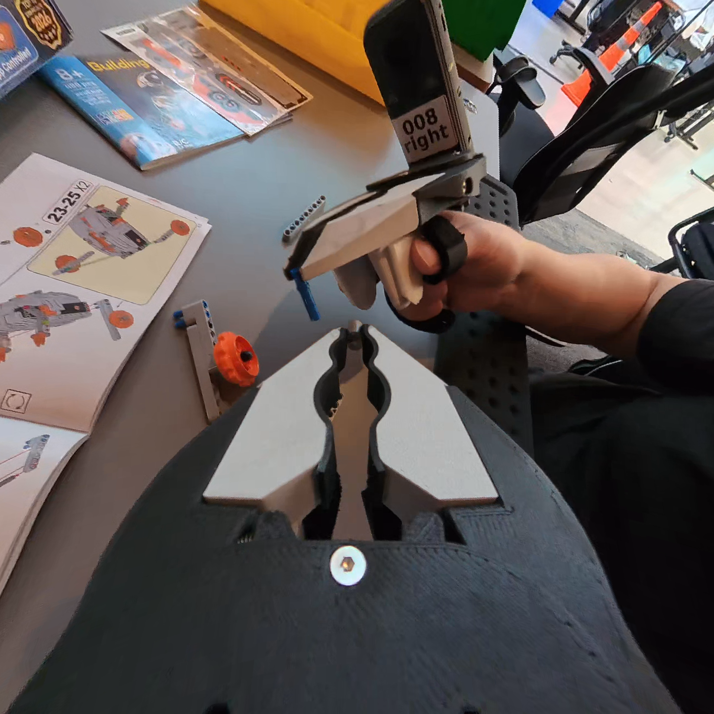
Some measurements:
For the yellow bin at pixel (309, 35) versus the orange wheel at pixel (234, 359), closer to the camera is the orange wheel.
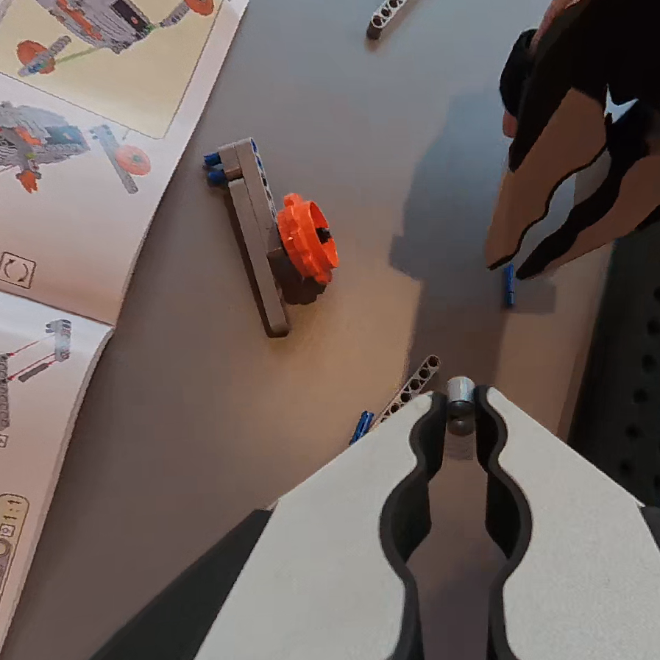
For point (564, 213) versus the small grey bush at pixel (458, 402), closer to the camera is the small grey bush at pixel (458, 402).
